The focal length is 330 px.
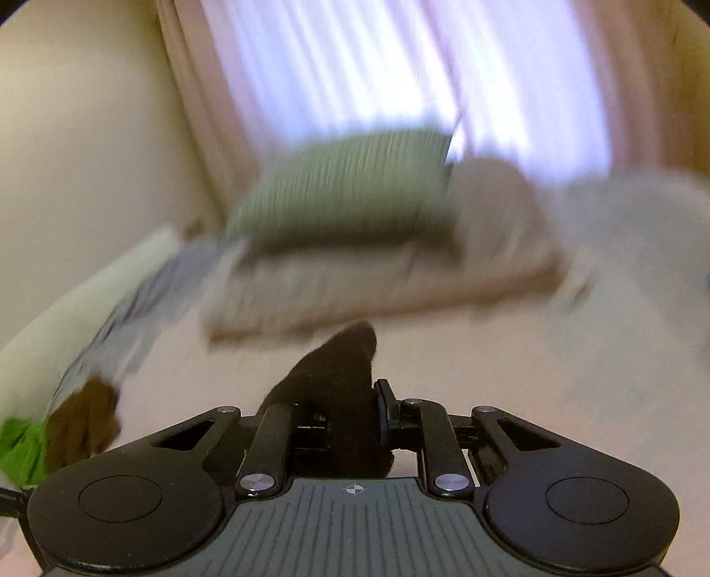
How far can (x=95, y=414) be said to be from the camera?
0.48 m

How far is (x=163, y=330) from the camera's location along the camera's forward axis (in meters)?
0.81

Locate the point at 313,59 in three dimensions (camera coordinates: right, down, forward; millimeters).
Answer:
(-200, -1075, 1122)

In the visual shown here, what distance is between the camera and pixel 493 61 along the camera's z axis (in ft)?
3.39

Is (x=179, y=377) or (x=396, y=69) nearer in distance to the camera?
(x=179, y=377)

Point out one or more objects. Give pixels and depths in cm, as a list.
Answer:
- green striped cushion (351,187): 48.1 cm
- folded beige blanket (355,284): 51.7 cm

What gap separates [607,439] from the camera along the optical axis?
9.41 inches

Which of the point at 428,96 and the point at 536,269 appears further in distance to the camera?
the point at 428,96

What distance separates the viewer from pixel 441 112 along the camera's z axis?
1.22m

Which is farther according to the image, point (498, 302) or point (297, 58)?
point (297, 58)

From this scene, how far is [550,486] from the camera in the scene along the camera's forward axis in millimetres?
51

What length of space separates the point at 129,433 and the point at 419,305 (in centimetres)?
56.5

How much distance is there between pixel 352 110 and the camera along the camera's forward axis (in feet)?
4.20

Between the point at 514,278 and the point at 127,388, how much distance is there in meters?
0.82

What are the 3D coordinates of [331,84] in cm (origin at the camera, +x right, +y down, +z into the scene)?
(-12.4, -98.0, 121.1)

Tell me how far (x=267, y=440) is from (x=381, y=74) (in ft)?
4.97

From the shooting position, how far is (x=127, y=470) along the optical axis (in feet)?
0.17

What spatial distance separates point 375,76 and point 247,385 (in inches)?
52.75
